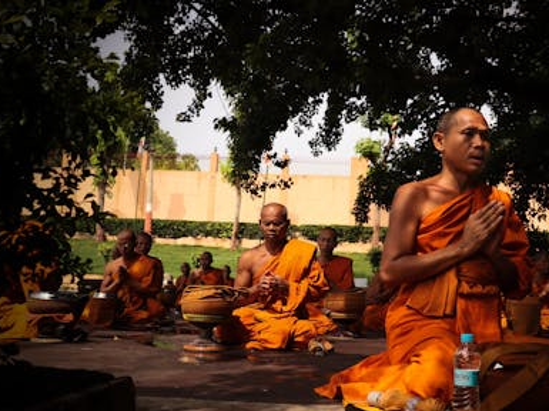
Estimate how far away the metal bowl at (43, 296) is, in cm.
748.0
